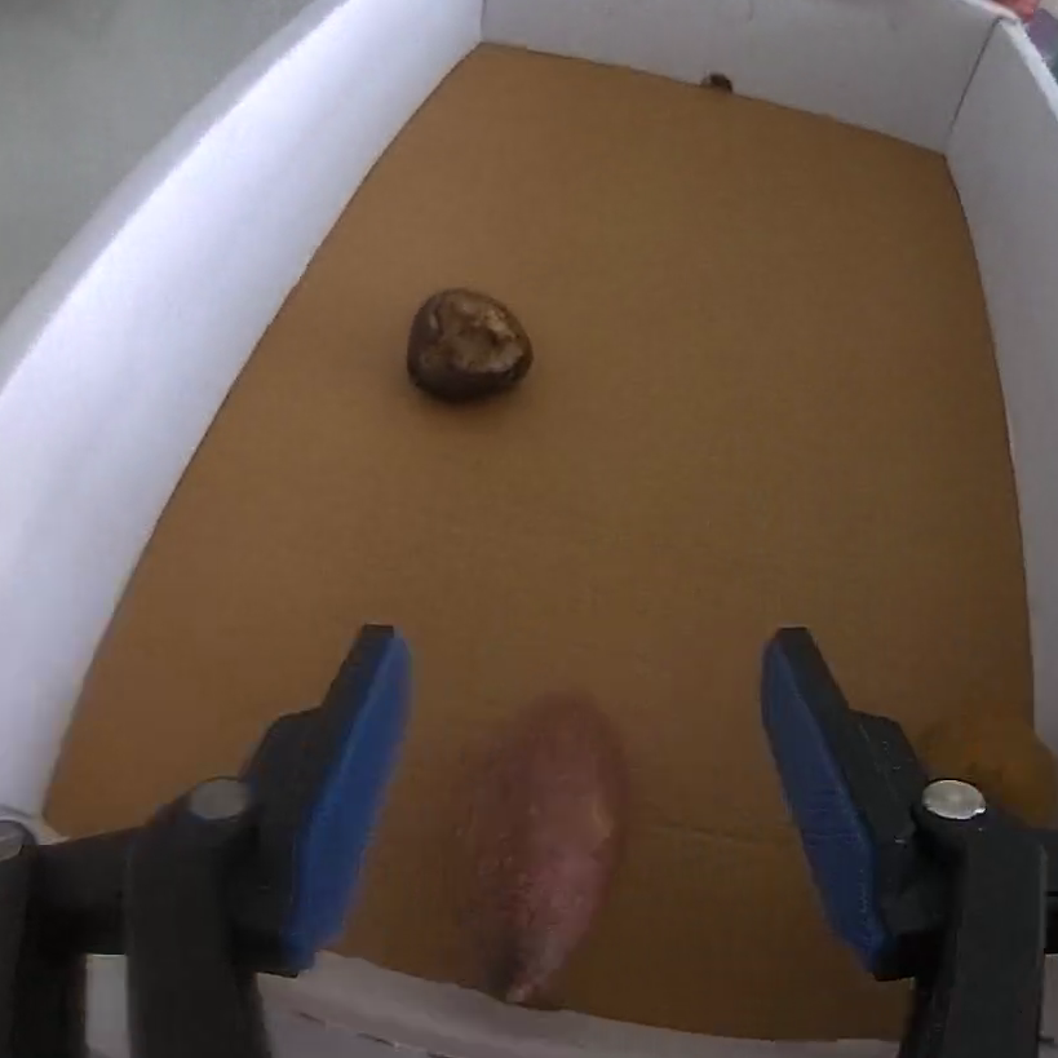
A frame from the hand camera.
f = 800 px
Operator: Someone says the blurred reddish sweet potato is farther from the camera than the dark brown round fruit at (x=468, y=344). Are they right?
Robot: no
Operator: If depth is the z coordinate along the optical axis, pointing away from the lens, is the depth of the dark brown round fruit at (x=468, y=344) higher than that of the blurred reddish sweet potato?
Robot: yes
